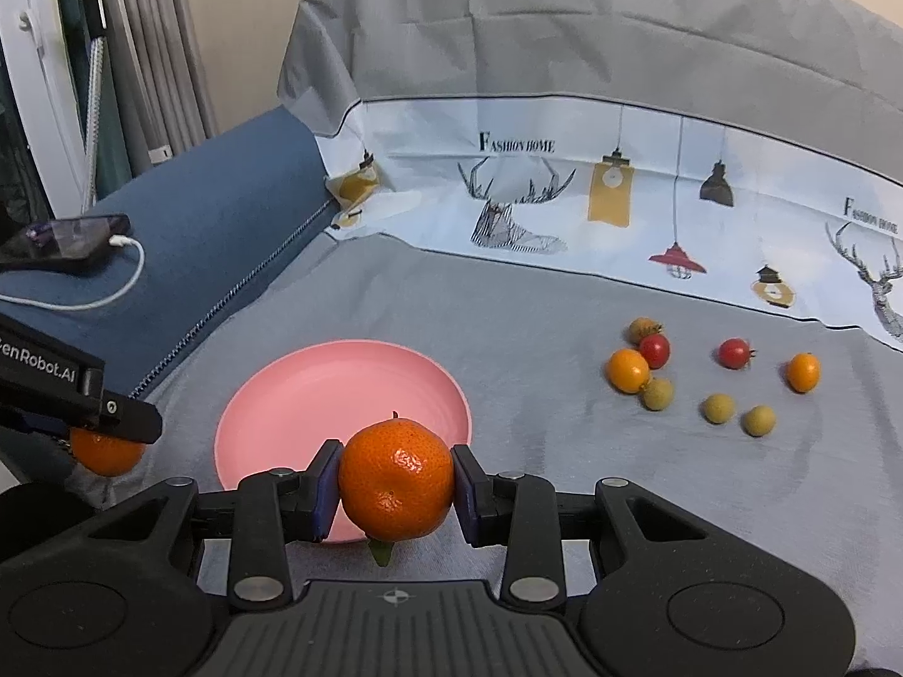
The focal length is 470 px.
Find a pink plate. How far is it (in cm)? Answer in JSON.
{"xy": [324, 391], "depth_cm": 39.9}
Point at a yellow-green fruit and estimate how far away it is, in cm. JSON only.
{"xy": [716, 408], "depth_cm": 32.6}
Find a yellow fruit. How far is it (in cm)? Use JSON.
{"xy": [626, 368], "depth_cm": 36.4}
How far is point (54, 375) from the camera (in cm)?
11.4
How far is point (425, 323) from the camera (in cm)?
47.0
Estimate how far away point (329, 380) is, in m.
0.408
